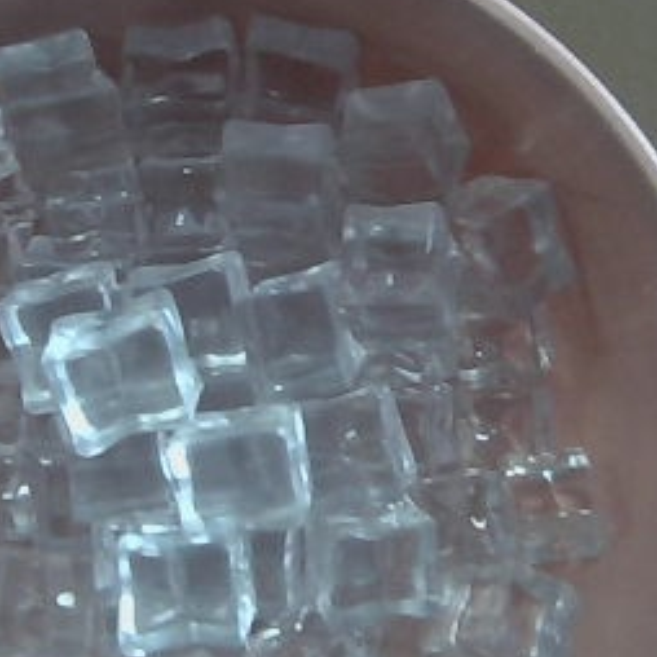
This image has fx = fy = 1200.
Query: Would you say the ice near (402,146) is wider than 0.012 m?
[a] Yes
[b] No
Result: [a] Yes
Query: Estimate how far from the lens the ice near (402,146) is.
[a] 0.24 m
[b] 0.42 m
Result: [a] 0.24 m
